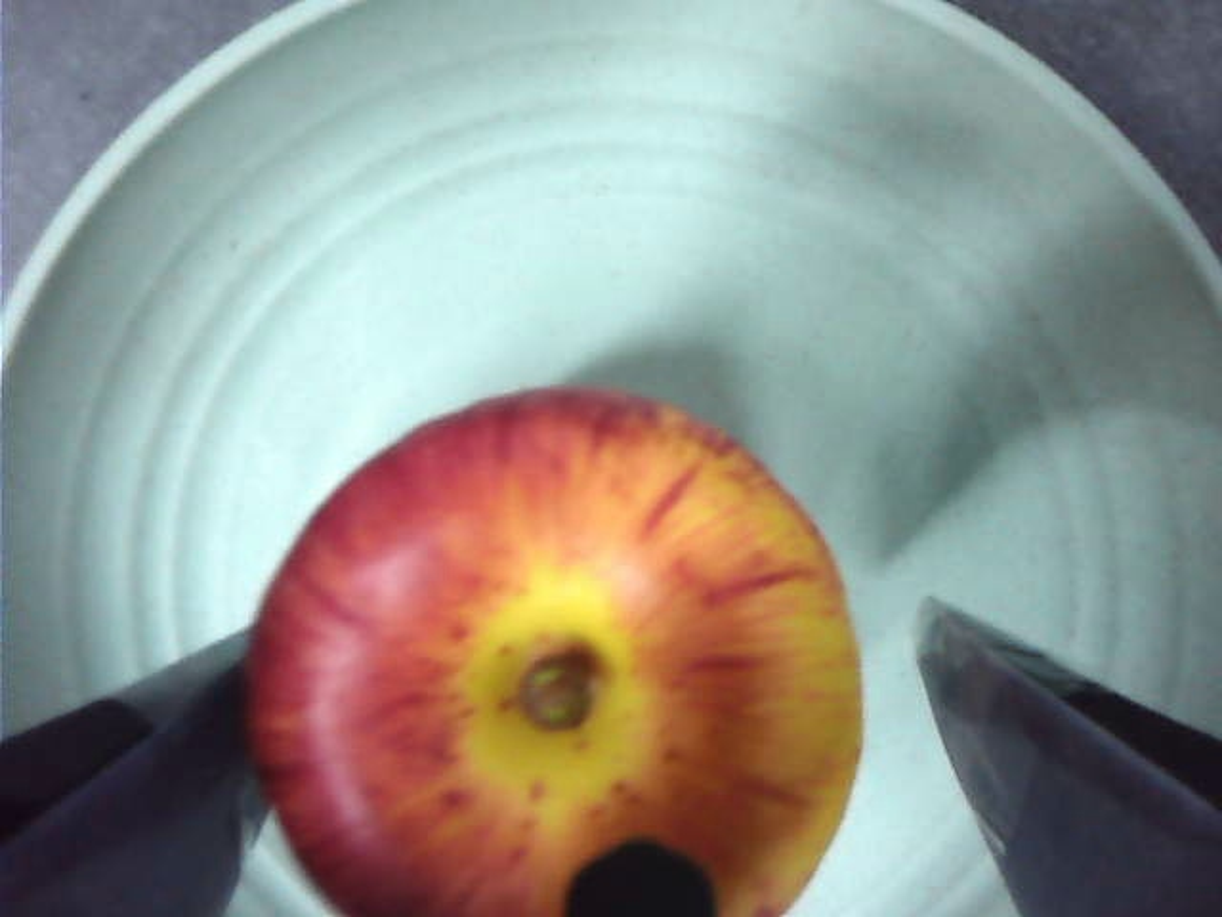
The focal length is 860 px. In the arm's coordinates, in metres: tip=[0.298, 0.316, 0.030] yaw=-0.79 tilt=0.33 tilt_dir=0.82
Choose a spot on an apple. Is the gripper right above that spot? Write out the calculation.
Apple: at (554, 640)
Going straight down, the gripper lands at: (625, 622)
Gap right in the picture ≈ -0.006 m
Gap up in the picture ≈ 0.009 m (as if seen from straight overhead; perspective puts the point's pixel below the landing spot)
Picture right, in the arm's axes = (cos(yaw), sin(yaw)) = (cos(-0.79), sin(-0.79)) = (0.704, -0.710)
Picture up, in the arm's axes = (-sin(yaw), cos(yaw)) = (0.710, 0.704)
Move = gap right × picture right + gap up × picture up = -0.006 × (0.704, -0.710) + 0.009 × (0.710, 0.704) = (0.002, 0.011) m
New position = tip + move = (0.298, 0.316) + (0.002, 0.011) = (0.300, 0.327) m
Length of the move = √(0.002² + 0.011²) = 0.011 m
Lined up (within 0.02 m)? 0.011 < 0.02, so yes
